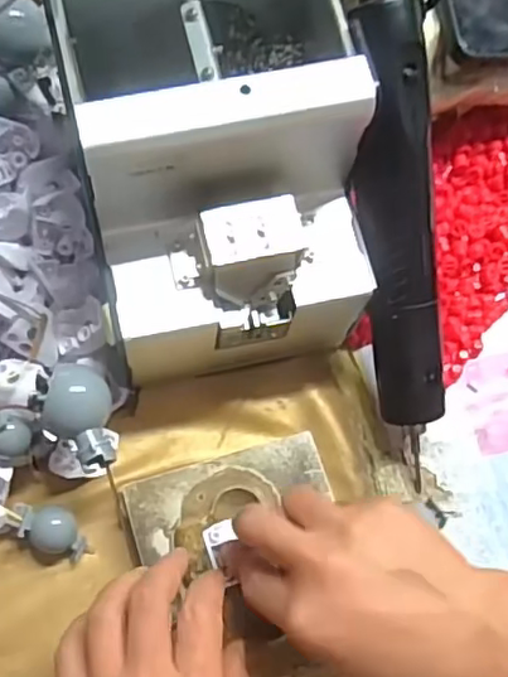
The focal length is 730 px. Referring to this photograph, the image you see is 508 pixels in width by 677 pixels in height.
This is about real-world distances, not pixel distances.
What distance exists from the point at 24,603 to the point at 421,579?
0.678ft

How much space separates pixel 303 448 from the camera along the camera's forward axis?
0.379 m

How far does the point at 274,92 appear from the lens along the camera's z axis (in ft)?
1.026

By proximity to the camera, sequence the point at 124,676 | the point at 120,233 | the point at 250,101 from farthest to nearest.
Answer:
1. the point at 120,233
2. the point at 250,101
3. the point at 124,676

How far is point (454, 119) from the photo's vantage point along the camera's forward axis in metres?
0.471

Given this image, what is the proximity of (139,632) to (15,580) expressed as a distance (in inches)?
4.43

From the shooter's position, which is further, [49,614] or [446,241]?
[446,241]

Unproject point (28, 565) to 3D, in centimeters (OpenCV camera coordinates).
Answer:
(-11.9, 12.0, 36.6)

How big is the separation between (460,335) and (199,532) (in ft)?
0.632

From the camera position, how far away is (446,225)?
45.2 cm

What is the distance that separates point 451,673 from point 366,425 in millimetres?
165

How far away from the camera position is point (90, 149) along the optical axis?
0.296m

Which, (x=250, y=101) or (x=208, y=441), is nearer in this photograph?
(x=250, y=101)

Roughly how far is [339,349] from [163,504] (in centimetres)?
14.0

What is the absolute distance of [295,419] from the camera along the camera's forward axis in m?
0.407

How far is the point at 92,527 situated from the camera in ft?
1.240

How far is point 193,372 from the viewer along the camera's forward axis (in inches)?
16.10

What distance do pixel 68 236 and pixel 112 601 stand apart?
0.198 metres

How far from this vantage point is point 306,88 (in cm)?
31.6

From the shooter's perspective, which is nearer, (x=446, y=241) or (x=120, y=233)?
(x=120, y=233)

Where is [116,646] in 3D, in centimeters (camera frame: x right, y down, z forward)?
(-5.7, 12.7, 28.4)

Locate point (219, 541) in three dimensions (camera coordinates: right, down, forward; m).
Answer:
(-0.017, 0.101, 0.350)

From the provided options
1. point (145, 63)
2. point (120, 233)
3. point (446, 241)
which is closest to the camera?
point (120, 233)
